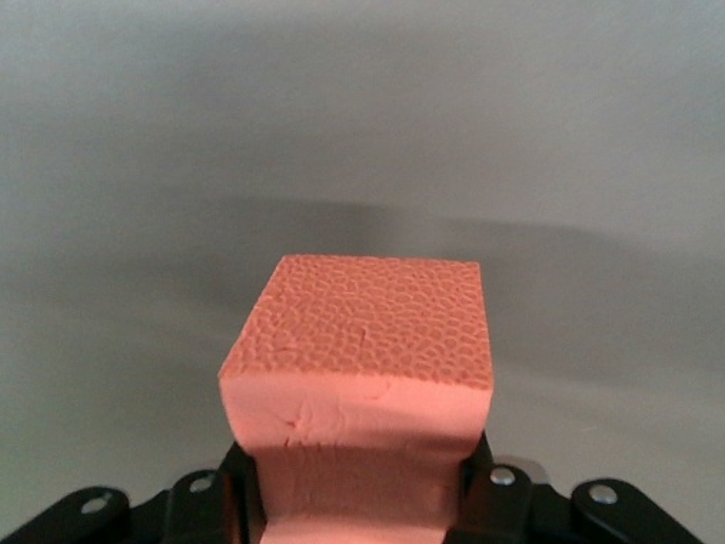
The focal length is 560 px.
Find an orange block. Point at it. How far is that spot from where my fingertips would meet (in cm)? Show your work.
Where the fingertips would meet: at (366, 427), depth ≈ 16.4 cm
Orange block: at (356, 377), depth ≈ 11.9 cm
Ahead = object depth − fingertip depth = 11.9 − 16.4 = -4.5 cm
Right of the fingertips ≈ 0.1 cm
Down from the fingertips ≈ -2.7 cm
Total distance = √(ahead² + right² + down²) = √((-4.5)² + 0.1² + (-2.7)²) = 5.2 cm
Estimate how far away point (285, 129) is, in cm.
23.7
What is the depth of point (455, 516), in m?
0.132
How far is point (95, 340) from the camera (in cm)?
29.1
